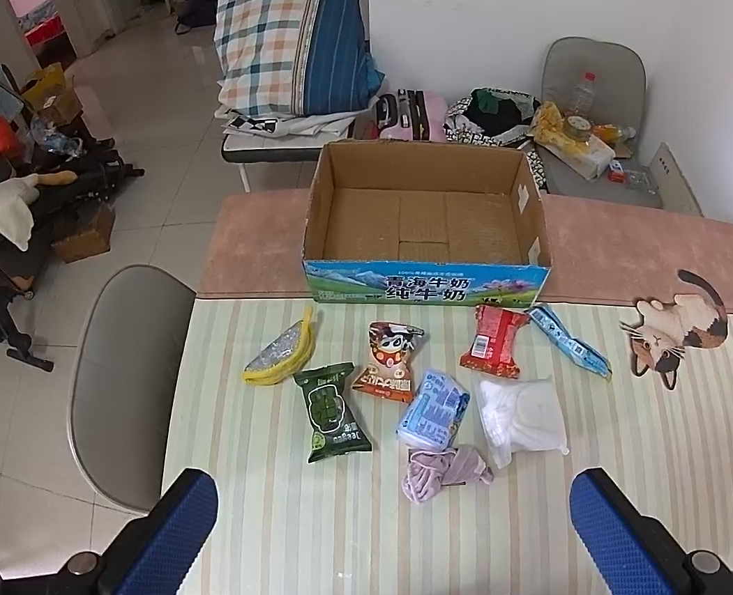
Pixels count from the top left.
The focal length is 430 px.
Give me the range from the camera to the spot at x=518, y=286. (Unit: millimetres) No need to be exact. Say it as you would aloud. five hundred sixty-eight millimetres
Tell me how far into the scene the spot at x=153, y=435 sits, measured from the camera. (Unit: millimetres) No need to be exact. Say it as you would aloud. five hundred forty-seven millimetres
Distance of the spot at x=93, y=505 from the lens? (Unit: millimetres) No need to be exact. Say it as you would aloud. one thousand one hundred twenty-three millimetres
